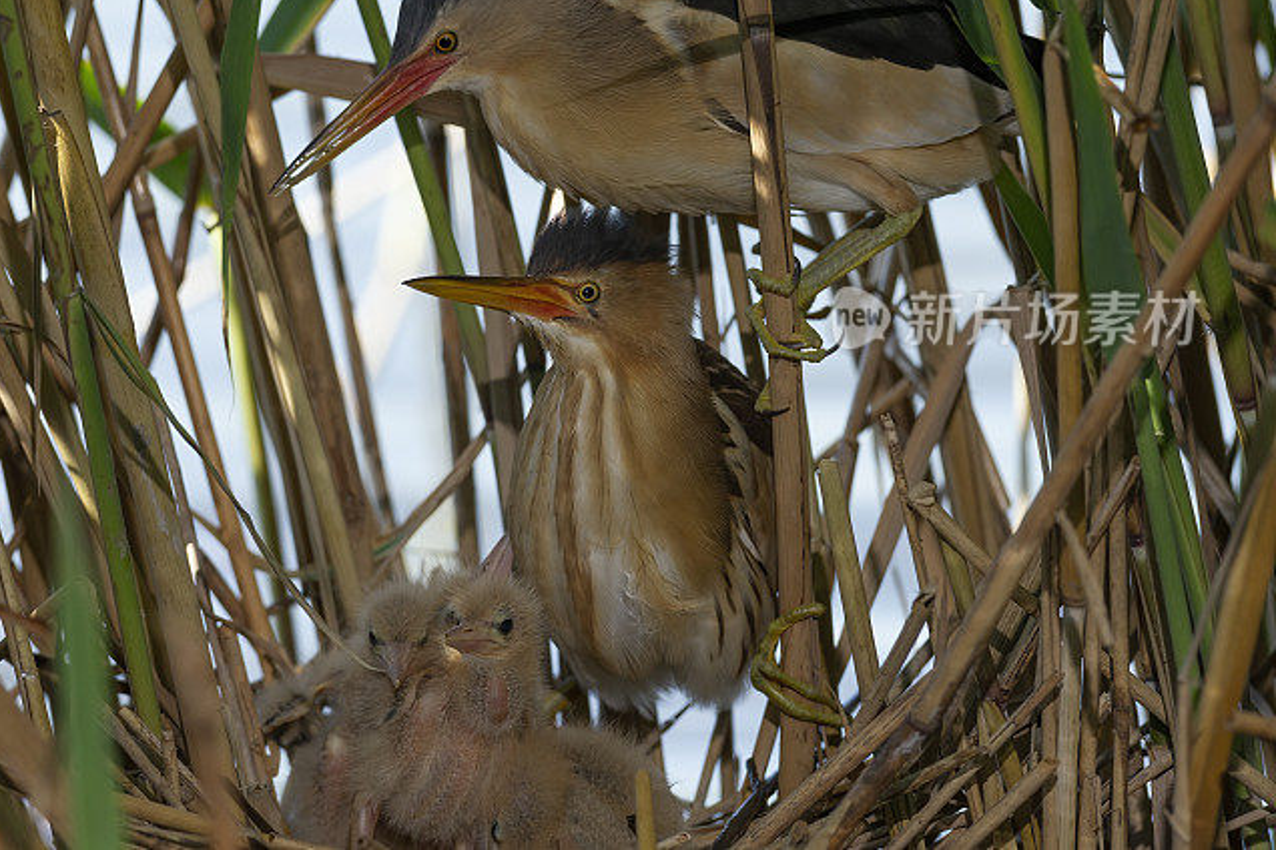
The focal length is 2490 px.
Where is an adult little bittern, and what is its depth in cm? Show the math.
Position in the image: (675, 75)
Opposite edges: (398, 27), (1006, 123)
Size in the image = √((1006 - 398)² + (123 - 27)²) = 616 px
Actual size ≈ 16.5 cm
Depth = focal length · actual size / size in the image = 2490 · 16.5 / 616 = 66.7 cm
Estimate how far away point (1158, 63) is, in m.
0.53
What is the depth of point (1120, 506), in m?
0.54
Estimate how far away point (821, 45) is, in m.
0.66
